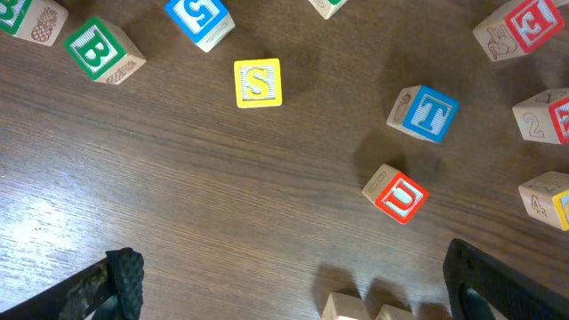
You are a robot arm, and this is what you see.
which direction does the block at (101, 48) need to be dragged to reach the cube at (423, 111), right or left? right
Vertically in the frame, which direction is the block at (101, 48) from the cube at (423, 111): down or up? up
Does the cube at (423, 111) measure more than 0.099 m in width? no
